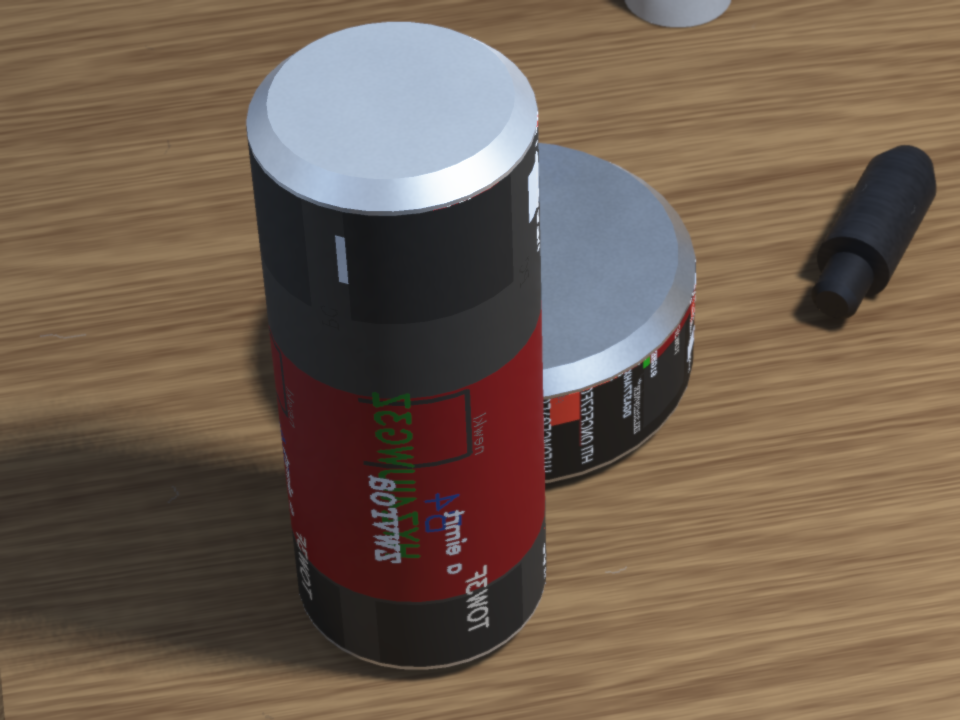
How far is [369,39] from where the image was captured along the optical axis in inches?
20.31

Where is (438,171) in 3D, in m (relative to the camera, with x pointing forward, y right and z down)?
(0.488, -0.007, -0.033)

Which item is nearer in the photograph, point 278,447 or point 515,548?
point 515,548

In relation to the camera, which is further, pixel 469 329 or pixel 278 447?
pixel 278 447

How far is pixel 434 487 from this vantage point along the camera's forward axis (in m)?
0.537

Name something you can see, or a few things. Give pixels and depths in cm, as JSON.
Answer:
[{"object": "plug", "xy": [873, 229], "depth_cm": 64.8}]

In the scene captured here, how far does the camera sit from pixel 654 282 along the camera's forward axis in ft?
2.007

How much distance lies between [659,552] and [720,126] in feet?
0.476

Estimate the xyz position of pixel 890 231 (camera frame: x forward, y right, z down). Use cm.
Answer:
(65.0, 9.6, -3.0)

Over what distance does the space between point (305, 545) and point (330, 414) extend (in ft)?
0.157

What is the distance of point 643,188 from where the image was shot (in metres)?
0.634

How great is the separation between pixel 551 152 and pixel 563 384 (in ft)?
0.241

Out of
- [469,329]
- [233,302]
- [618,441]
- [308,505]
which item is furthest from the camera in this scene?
[233,302]

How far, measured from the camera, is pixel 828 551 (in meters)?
0.601

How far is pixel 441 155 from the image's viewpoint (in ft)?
1.612

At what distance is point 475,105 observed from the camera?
1.644 ft

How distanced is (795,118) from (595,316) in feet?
0.413

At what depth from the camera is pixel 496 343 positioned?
1.704 ft
